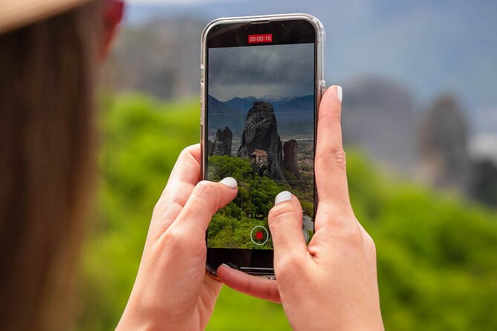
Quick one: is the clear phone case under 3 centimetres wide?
no
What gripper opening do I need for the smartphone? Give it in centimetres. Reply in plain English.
For the smartphone, the width is 7.0 centimetres.
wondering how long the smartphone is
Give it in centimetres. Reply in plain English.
Judging from the image, the smartphone is about 15.8 centimetres long.
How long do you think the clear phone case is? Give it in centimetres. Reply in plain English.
Judging from the image, the clear phone case is about 16.4 centimetres long.
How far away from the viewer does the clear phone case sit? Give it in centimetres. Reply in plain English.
The distance between the lens and the clear phone case is 53.7 centimetres.
